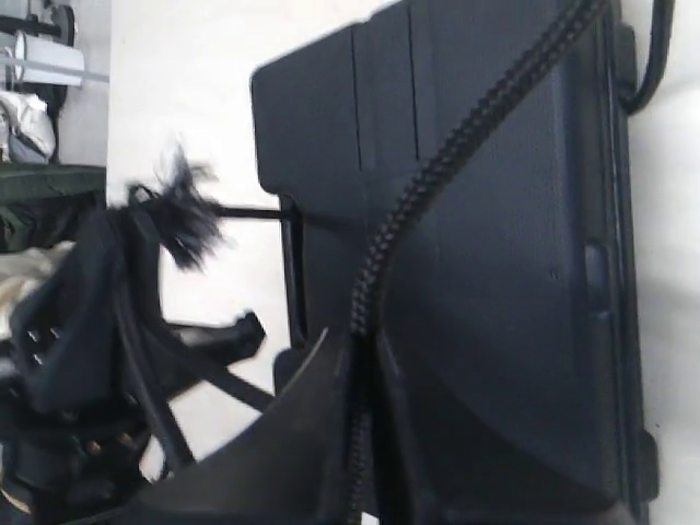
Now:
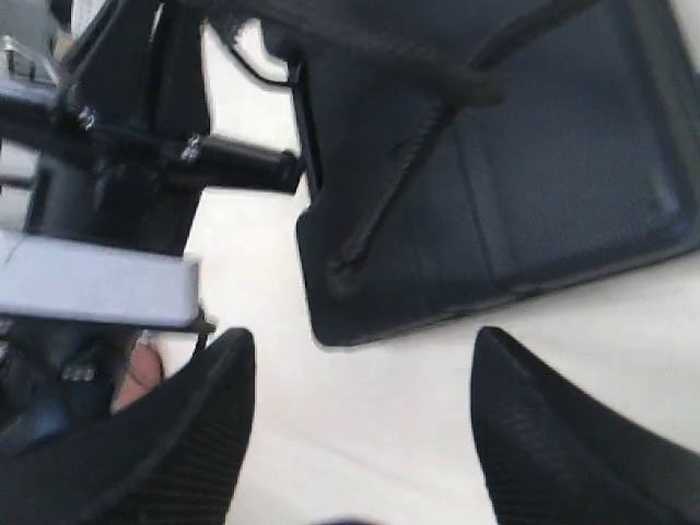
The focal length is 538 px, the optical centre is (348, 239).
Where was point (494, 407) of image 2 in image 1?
on the gripper
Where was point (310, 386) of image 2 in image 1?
hidden
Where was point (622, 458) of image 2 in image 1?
on the gripper
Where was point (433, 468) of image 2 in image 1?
out of view
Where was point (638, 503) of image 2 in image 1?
on the gripper
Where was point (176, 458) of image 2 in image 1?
on the gripper
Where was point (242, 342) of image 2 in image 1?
on the gripper
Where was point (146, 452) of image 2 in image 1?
on the gripper
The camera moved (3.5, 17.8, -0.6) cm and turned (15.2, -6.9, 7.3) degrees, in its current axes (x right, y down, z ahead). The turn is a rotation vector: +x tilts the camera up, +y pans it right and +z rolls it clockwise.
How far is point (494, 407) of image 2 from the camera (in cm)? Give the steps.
Same point in image 1: it moves with the camera, so can't triangulate
Depth by eye ≈ 10.8 cm
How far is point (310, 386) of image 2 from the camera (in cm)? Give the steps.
Same point in image 1: hidden, so can't triangulate
Depth by eye ≈ 40.3 cm
